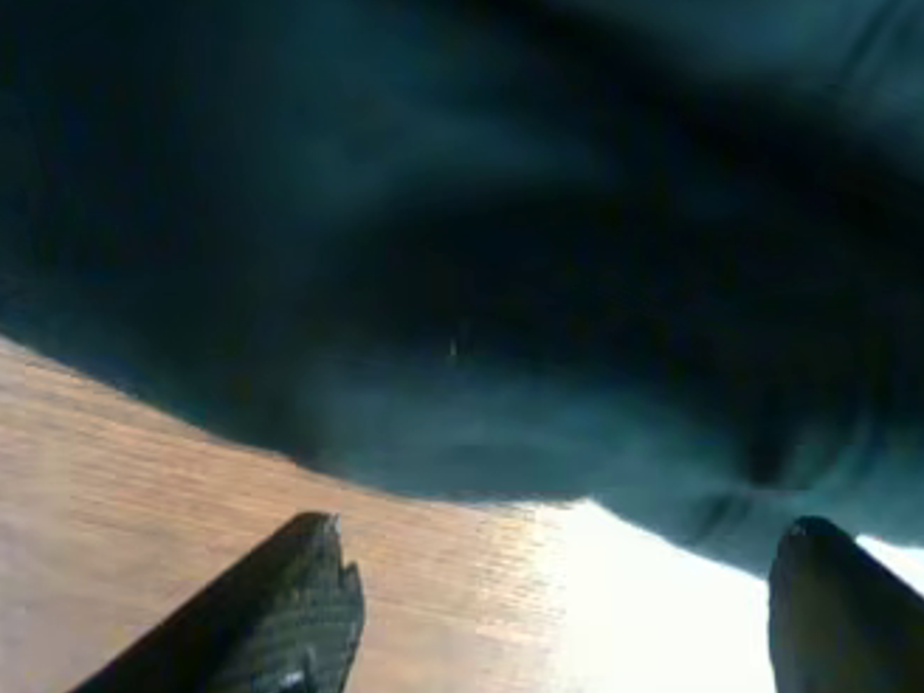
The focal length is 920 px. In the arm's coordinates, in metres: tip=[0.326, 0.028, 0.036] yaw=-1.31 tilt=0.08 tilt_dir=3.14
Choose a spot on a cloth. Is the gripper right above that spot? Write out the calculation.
Cloth: pixel (463, 88)
Where the gripper would land: (565, 313)
Offset right in the image ≈ -0.013 m
Offset up in the image ≈ 0.036 m
Image right, in the arm's axes = (cos(yaw), sin(yaw)) = (cos(-1.31), sin(-1.31)) = (0.258, -0.966)
Image up, in the arm's axes = (-sin(yaw), cos(yaw)) = (0.966, 0.258)
Move = offset right · image right + offset up · image up = -0.013 · (0.258, -0.966) + 0.036 · (0.966, 0.258) = (0.031, 0.022) m
Target = tip + move = (0.326, 0.028) + (0.031, 0.022) = (0.357, 0.050) m
Length of the move = √(0.031² + 0.022²) = 0.038 m
Lined up (within 0.02 m)? 0.038 ≥ 0.02, so no
